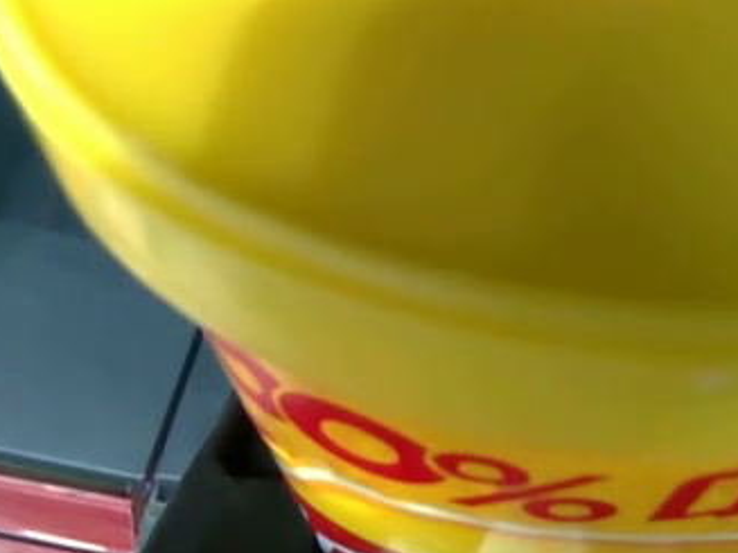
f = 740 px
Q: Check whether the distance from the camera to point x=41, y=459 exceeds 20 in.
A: No
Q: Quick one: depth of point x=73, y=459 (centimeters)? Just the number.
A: 37.6
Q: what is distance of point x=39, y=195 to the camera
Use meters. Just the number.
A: 0.450
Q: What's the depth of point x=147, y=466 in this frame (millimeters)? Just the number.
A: 373
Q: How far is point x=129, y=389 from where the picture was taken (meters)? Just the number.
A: 0.393
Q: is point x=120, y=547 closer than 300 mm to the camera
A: No
